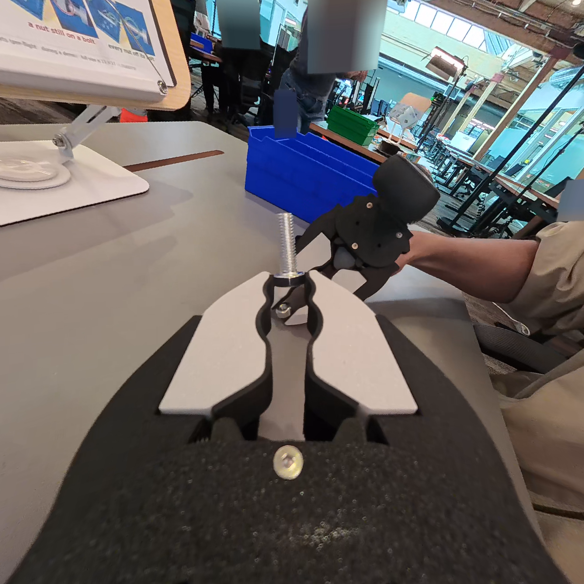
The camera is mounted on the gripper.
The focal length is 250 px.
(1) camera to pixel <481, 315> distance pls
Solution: 201.2 cm
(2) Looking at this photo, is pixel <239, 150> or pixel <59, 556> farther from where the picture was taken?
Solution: pixel <239, 150>
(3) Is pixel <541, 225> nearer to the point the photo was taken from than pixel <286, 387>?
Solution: no
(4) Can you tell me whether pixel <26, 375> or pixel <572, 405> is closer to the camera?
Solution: pixel <26, 375>
